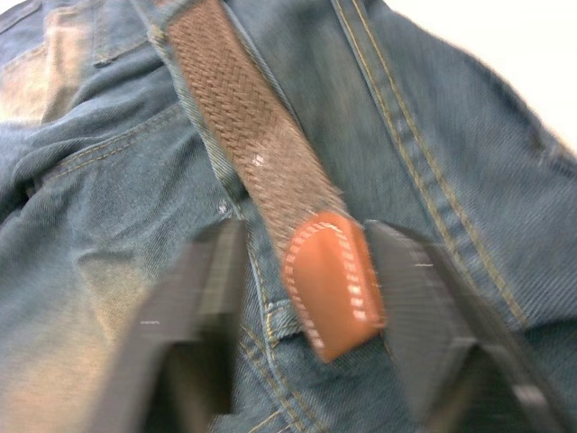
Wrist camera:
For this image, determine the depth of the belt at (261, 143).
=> About 14.7 cm from the camera.
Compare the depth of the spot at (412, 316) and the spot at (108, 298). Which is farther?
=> The spot at (108, 298) lies farther out.
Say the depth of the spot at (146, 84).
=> I'd say 20.8 cm.
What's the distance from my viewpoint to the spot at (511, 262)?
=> It's 10.8 cm away.
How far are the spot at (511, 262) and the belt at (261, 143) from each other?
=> I get 9.9 cm.
